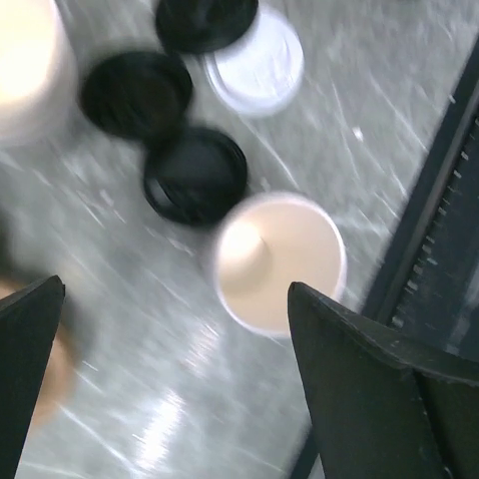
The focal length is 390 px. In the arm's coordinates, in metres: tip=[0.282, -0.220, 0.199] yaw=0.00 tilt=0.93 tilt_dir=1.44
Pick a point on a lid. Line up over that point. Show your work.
Lid: at (197, 27)
Spot straight below the gripper: (146, 272)
Error right in the image: about 0.036 m
Error up in the image: about 0.199 m
Image right, in the arm's axes = (cos(yaw), sin(yaw)) = (cos(0.00), sin(0.00)) = (1.000, 0.000)
Image up, in the arm's axes = (-sin(yaw), cos(yaw)) = (0.000, 1.000)
Move = error right * image right + error up * image up = 0.036 * (1.000, 0.000) + 0.199 * (0.000, 1.000) = (0.036, 0.199) m
Goal = tip + move = (0.282, -0.220) + (0.036, 0.199) = (0.318, -0.021) m
Distance to move = sqrt(0.036^2 + 0.199^2) = 0.202 m
Lined up already (within 0.02 m)? 0.202 >= 0.02, so no
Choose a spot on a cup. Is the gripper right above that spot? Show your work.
Cup: at (249, 253)
Spot straight below the gripper: (146, 272)
Error right in the image: about 0.091 m
Error up in the image: about 0.018 m
Image right, in the arm's axes = (cos(yaw), sin(yaw)) = (cos(0.00), sin(0.00)) = (1.000, 0.000)
Image up, in the arm's axes = (-sin(yaw), cos(yaw)) = (0.000, 1.000)
Move = error right * image right + error up * image up = 0.091 * (1.000, 0.000) + 0.018 * (0.000, 1.000) = (0.091, 0.018) m
Goal = tip + move = (0.282, -0.220) + (0.091, 0.018) = (0.373, -0.202) m
Distance to move = sqrt(0.091^2 + 0.018^2) = 0.093 m
Lined up (within 0.02 m)? 0.093 >= 0.02, so no
